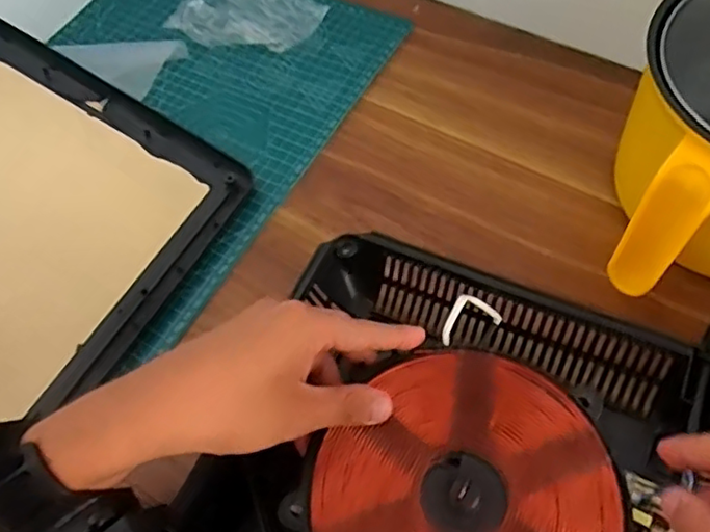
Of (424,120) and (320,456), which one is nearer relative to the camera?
(320,456)

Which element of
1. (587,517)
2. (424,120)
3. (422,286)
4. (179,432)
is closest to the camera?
(179,432)

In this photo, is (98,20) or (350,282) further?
(98,20)

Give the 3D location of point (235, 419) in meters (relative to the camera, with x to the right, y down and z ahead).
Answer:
(-0.054, 0.069, 0.297)

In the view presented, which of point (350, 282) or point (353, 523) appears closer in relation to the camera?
point (353, 523)

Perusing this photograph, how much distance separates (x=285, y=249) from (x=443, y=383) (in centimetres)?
16.9

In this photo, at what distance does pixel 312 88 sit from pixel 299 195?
0.355 ft

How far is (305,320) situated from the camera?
0.323m

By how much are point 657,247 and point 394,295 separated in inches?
6.17

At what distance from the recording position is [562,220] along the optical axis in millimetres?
476

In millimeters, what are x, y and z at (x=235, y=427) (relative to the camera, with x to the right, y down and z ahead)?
(-54, 73, 300)

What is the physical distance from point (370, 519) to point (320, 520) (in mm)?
25

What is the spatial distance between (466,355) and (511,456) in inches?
2.33

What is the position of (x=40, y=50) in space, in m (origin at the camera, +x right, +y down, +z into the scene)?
(-0.256, -0.175, 0.527)

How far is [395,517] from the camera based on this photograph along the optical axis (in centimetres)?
33.0

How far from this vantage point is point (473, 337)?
0.406 meters

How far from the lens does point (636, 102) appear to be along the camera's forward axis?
430 millimetres

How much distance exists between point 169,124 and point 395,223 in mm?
203

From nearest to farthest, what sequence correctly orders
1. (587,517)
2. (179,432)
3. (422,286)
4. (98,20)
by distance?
(179,432), (587,517), (422,286), (98,20)

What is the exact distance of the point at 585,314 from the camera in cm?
38.8

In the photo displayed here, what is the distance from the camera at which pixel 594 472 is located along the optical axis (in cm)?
33.3

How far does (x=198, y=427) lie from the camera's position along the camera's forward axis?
0.955ft

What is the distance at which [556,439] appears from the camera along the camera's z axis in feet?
1.121
